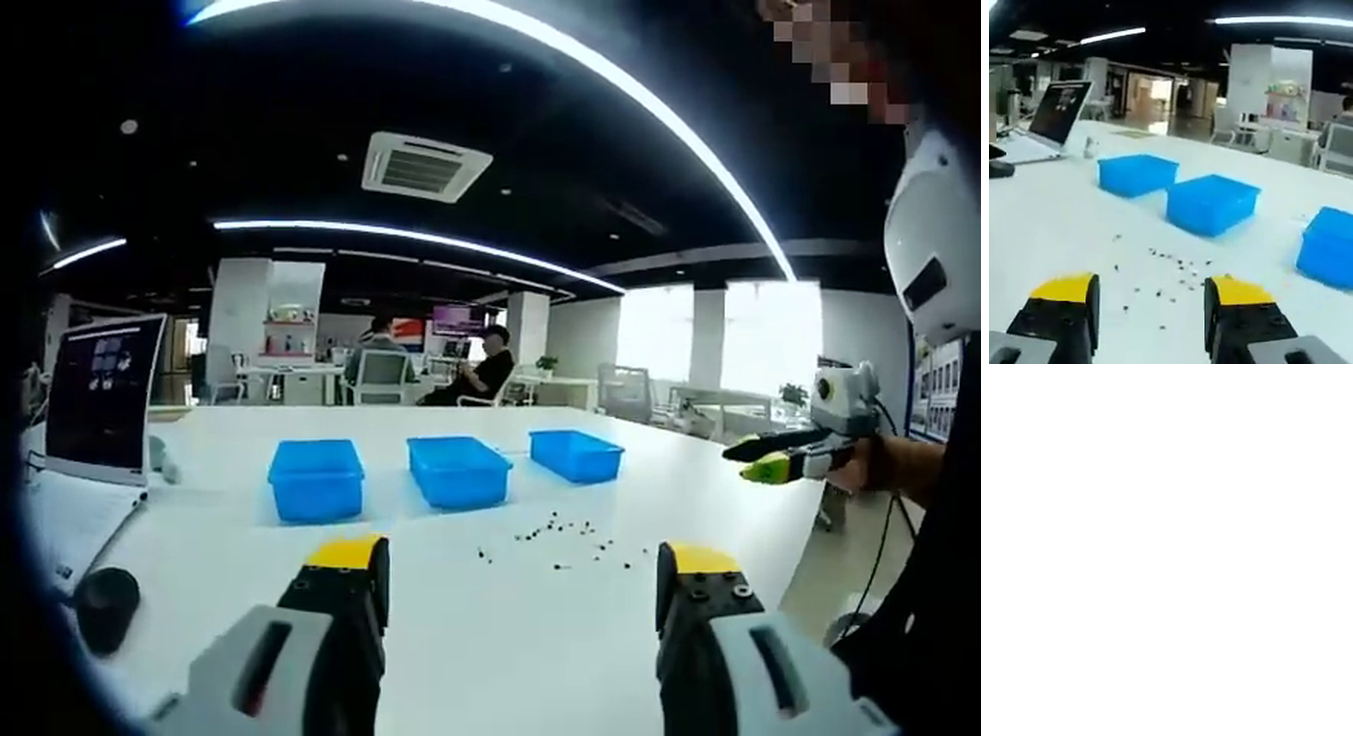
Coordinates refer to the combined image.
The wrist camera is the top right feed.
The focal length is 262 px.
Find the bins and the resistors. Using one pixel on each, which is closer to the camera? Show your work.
Bins: pixel (1138, 175), depth ≈ 52.7 cm
Resistors: pixel (1161, 255), depth ≈ 33.1 cm
Comparison: 33.1 < 52.7
Answer: resistors
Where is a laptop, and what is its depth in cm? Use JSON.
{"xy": [1060, 115], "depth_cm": 83.9}
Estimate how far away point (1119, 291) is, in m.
0.256
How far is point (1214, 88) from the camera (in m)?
4.817
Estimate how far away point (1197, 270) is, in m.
0.305
